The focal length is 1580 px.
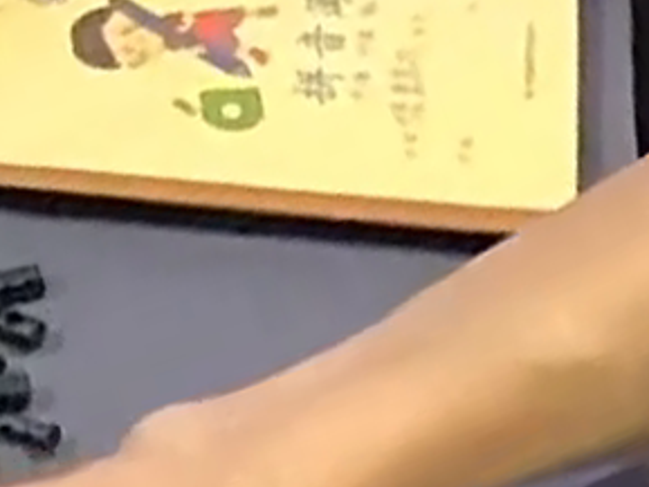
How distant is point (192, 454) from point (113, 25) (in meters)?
0.235

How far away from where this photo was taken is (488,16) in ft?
1.697

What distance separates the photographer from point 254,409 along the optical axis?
317mm

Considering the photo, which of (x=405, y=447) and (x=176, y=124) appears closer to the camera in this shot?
(x=405, y=447)

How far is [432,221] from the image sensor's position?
1.522ft

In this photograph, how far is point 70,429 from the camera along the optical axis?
41.3 centimetres

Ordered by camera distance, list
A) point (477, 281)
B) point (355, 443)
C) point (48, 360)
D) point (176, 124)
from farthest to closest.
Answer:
point (176, 124) > point (48, 360) > point (477, 281) > point (355, 443)

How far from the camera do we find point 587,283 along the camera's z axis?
33.3 cm

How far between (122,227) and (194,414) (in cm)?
14.3

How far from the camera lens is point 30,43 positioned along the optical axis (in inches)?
19.88

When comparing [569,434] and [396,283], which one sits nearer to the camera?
[569,434]

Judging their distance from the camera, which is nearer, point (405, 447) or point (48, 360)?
point (405, 447)

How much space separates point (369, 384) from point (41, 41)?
23.5 cm

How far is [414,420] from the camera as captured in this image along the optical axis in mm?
311

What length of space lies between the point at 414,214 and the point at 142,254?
3.14 inches

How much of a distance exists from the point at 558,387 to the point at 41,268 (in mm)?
179

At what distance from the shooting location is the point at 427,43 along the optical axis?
0.511 meters

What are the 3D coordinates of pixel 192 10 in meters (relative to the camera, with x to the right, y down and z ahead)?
(-0.044, -0.077, 0.518)

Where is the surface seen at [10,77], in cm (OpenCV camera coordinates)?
(-9.9, -5.3, 49.4)

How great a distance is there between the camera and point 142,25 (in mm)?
511

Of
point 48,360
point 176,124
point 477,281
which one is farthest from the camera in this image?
point 176,124

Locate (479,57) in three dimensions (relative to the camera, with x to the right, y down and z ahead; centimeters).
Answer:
(4.8, -5.8, 50.5)

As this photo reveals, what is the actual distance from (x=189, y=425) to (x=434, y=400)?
49 mm
